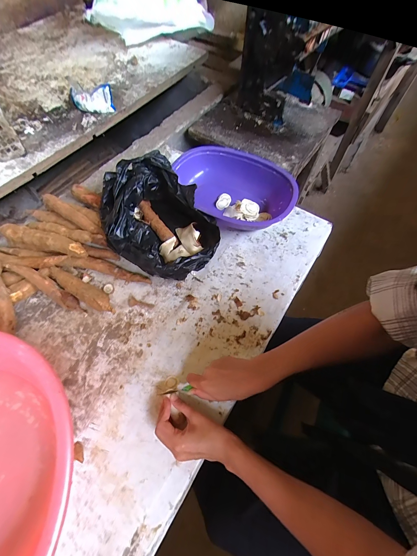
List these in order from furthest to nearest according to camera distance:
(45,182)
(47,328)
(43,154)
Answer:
(45,182), (43,154), (47,328)

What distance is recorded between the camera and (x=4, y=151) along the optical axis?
64.7cm

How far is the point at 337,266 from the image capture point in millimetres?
1445

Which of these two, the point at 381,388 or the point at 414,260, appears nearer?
the point at 381,388

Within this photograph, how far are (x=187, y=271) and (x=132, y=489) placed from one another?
35.7 cm

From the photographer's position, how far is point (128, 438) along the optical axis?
1.317ft

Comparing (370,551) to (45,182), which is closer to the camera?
(370,551)

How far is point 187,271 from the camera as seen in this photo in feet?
1.57

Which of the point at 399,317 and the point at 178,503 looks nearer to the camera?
the point at 399,317

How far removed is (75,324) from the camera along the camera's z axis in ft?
1.64

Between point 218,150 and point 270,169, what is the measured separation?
5.71 inches

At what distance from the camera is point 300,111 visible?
792mm

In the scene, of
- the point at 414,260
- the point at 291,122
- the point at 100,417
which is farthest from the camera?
the point at 414,260

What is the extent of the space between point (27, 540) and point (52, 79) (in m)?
1.22

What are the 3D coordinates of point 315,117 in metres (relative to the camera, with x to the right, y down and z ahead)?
(0.344, -0.515, 0.795)

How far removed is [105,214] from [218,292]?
1.011ft

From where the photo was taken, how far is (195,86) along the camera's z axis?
950 mm

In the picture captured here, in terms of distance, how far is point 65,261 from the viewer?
0.53 meters

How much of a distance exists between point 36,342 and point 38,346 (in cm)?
1.1

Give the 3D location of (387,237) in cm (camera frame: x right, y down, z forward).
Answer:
(109.3, -24.4, 150.6)

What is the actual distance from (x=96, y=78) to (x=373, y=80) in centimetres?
105.0

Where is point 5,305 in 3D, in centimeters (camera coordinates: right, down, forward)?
(-38.8, 5.2, 47.2)

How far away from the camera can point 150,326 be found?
1.615ft
